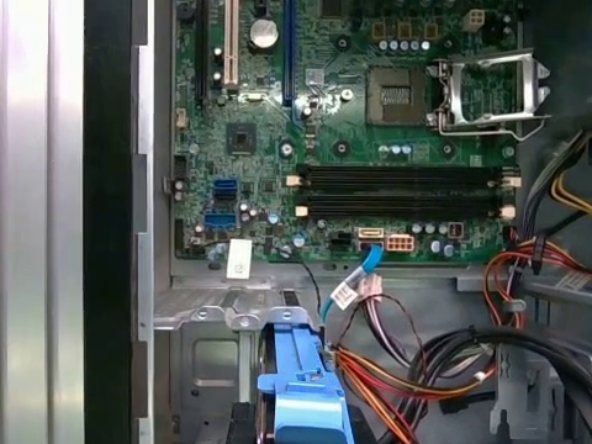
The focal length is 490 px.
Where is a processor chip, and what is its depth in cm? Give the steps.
Pixel: (395, 89)
Edge pixels: (368, 96), (423, 96)
Size in pixels = 423 − 368 = 55 px
Physical size ≈ 3.9 cm
Depth = focal length × physical size ÷ size in pixels = 490 × 3.9 ÷ 55 = 34.7 cm
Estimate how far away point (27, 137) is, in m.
0.367
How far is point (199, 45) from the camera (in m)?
0.341
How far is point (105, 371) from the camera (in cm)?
19.3
